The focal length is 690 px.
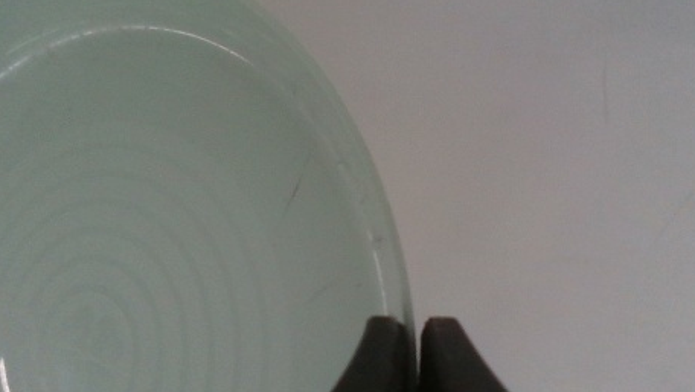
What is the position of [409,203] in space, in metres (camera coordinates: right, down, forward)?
(0.020, 0.002, 0.224)

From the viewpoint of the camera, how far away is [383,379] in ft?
0.303

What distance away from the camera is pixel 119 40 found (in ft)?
0.538

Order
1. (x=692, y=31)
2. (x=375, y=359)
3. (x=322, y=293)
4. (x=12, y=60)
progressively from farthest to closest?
1. (x=692, y=31)
2. (x=12, y=60)
3. (x=322, y=293)
4. (x=375, y=359)

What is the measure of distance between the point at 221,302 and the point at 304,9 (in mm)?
122

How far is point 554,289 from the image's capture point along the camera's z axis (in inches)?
8.36

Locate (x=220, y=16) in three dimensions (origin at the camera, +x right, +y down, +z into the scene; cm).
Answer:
(-4.5, -6.4, 24.6)

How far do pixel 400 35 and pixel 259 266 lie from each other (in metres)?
0.109

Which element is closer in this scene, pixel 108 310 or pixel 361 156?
pixel 108 310

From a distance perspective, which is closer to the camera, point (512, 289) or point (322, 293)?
point (322, 293)

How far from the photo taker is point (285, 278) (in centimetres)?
15.1

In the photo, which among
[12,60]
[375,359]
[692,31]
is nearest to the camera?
[375,359]

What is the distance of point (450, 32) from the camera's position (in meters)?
0.224

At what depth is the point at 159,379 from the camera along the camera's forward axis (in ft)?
0.511

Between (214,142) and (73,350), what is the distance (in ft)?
0.190

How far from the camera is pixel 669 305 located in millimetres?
204

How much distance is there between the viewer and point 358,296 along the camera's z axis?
5.86 inches

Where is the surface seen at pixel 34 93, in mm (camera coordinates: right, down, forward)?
(-76, -25, 172)

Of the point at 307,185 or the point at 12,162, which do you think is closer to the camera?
the point at 307,185

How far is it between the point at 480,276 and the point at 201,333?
0.098m

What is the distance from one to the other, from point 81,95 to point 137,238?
0.038 metres

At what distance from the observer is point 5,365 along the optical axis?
17.0 cm

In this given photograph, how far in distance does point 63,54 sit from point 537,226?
0.467ft
